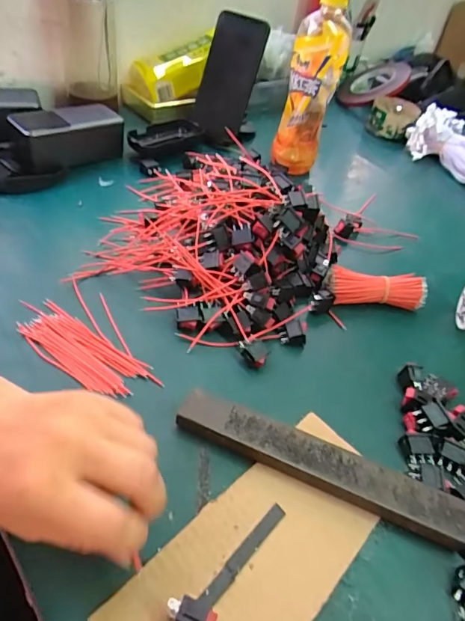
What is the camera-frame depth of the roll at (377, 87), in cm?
81.8
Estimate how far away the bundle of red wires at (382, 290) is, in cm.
43.9
